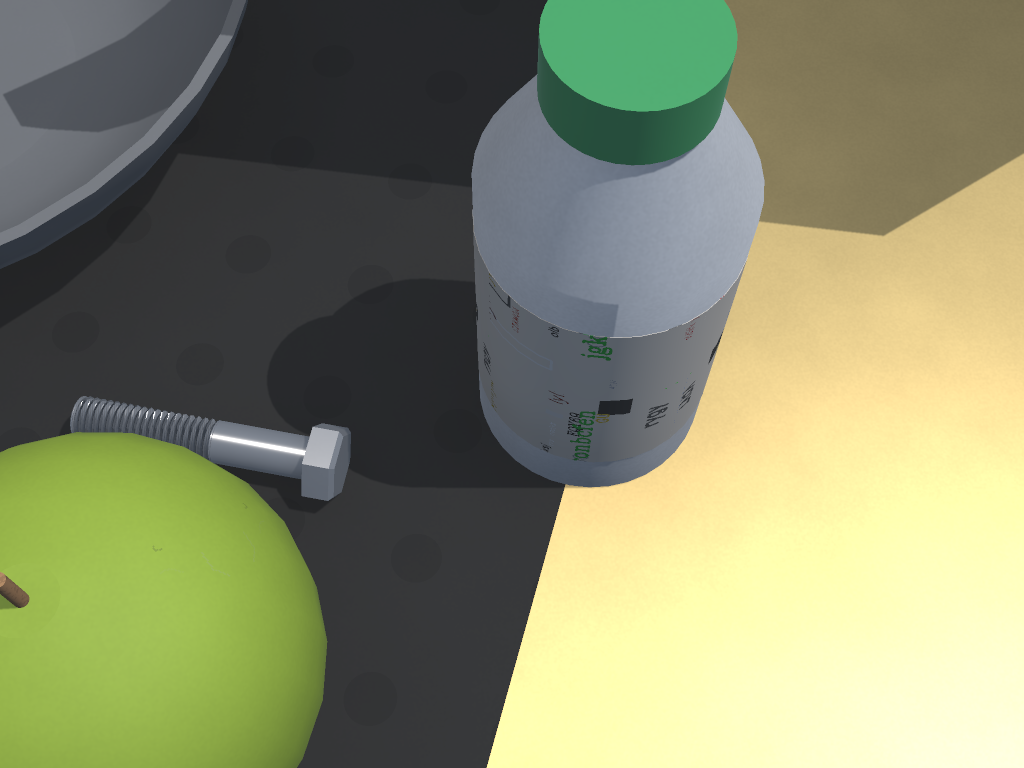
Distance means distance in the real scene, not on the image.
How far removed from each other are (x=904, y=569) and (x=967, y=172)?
0.112 meters

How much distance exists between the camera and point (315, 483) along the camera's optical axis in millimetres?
271

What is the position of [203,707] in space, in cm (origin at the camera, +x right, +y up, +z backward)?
(-4.9, -5.1, -19.6)

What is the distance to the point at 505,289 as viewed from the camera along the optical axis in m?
0.223

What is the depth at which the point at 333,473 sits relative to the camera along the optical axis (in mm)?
270

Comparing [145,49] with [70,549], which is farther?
[145,49]

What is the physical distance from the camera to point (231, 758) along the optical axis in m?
0.201

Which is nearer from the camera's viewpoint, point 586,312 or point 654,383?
point 586,312

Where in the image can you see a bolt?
(231, 442)

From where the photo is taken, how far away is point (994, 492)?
0.284m

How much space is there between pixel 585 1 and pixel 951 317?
0.156 m

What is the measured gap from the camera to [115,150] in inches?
12.24

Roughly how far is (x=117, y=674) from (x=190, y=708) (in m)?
0.013

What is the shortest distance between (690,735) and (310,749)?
0.260ft

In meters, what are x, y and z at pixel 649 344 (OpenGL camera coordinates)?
(0.025, 0.007, -0.224)

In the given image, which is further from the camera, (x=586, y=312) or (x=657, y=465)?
(x=657, y=465)

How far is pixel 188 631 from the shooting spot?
0.197m

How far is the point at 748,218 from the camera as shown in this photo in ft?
0.700
